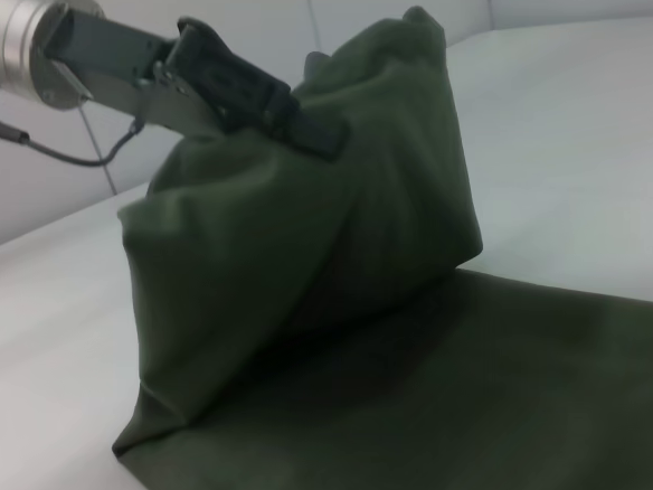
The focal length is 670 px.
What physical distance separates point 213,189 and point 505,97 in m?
0.589

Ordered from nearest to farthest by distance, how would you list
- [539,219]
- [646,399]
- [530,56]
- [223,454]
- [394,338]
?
[646,399] < [223,454] < [394,338] < [539,219] < [530,56]

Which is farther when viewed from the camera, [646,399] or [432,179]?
[432,179]

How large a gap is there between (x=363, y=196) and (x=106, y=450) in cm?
20.4

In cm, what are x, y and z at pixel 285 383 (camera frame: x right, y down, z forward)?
(-2.4, 8.1, 39.7)

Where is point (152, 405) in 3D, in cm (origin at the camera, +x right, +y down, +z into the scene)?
(-9.7, 9.0, 38.4)

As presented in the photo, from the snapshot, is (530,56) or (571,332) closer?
(571,332)

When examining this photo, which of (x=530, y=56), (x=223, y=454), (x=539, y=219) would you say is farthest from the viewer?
(x=530, y=56)

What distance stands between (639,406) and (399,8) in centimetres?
95.6

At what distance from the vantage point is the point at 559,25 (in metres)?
1.136

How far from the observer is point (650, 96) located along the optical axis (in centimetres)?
69.3

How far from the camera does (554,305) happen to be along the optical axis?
15.59 inches

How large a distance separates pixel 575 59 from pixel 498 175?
39.6 centimetres

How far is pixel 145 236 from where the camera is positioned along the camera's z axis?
0.321 meters

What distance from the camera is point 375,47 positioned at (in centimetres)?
38.2

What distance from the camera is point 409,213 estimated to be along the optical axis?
1.291 feet

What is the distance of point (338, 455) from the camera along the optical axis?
0.332 metres

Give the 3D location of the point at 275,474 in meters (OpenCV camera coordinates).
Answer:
(-0.025, 0.111, 0.332)

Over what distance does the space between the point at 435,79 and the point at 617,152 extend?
10.56 inches

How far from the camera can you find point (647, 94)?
0.703 m

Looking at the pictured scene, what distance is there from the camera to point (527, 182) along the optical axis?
1.889 ft

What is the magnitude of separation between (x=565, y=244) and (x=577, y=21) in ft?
2.583
